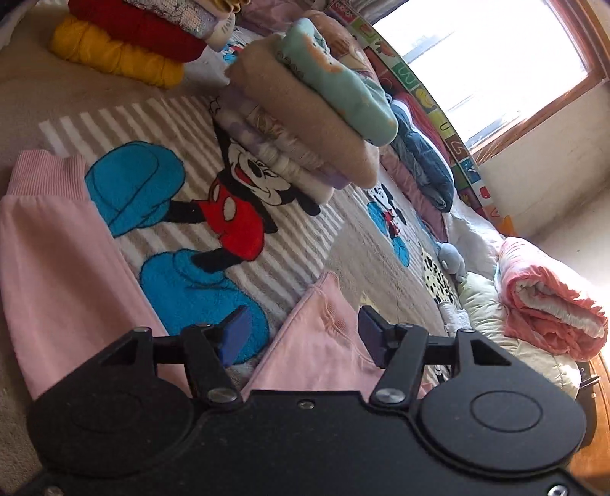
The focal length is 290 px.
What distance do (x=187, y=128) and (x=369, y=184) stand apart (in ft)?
0.827

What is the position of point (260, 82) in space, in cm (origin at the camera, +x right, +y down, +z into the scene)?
(-5.2, -18.6, 28.2)

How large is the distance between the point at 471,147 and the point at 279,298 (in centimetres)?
179.4

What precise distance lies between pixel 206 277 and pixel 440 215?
1.263 meters

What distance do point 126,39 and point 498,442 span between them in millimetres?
409

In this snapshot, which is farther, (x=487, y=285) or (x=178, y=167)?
(x=487, y=285)

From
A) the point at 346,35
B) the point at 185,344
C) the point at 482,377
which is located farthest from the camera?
the point at 346,35

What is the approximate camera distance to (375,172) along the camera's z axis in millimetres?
382

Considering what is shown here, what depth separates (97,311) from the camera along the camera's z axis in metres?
0.134

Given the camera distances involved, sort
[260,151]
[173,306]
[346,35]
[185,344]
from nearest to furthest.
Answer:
1. [185,344]
2. [173,306]
3. [260,151]
4. [346,35]

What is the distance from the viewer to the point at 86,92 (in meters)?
0.194

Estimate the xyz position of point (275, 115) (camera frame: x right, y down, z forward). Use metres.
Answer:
(-0.039, -0.160, 0.324)

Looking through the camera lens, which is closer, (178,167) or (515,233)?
(178,167)

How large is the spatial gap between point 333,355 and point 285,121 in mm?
277

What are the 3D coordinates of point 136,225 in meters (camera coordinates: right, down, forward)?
(-0.132, -0.016, 0.191)

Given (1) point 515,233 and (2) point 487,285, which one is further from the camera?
(1) point 515,233

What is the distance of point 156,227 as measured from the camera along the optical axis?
0.206 meters

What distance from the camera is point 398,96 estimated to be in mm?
1320

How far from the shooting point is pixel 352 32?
4.160 ft

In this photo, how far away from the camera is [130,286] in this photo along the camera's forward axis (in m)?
0.155

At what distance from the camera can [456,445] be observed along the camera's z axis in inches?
1.61

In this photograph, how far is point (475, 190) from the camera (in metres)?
1.557

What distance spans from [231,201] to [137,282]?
0.489 ft
